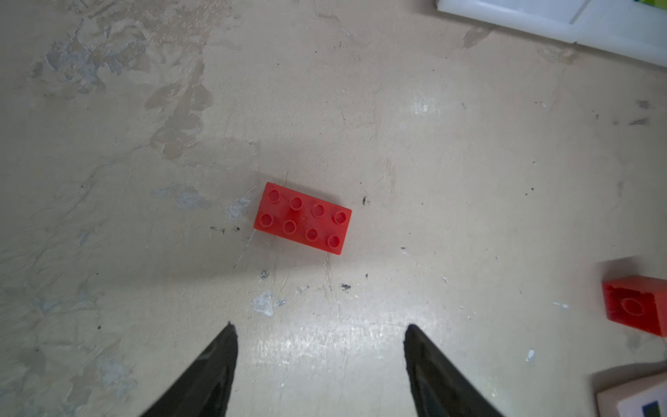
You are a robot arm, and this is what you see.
narrower than 60 mm, the red studded lego at (295, 216)? Write 1 for yes and 0 for no.
=> 1
